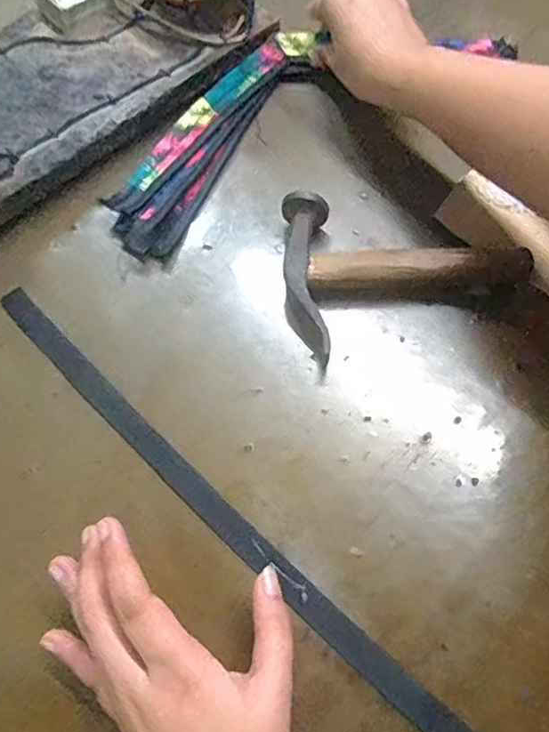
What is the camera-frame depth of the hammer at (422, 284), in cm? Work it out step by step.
Edges: (282, 271), (531, 271)
Real size across the line of sight ~ 17.3 cm
Apparent size = 531 - 282 = 249 px
Focal length ~ 540 px
Depth = focal length * real size / apparent size = 540 * 17.3 / 249 = 37.5 cm
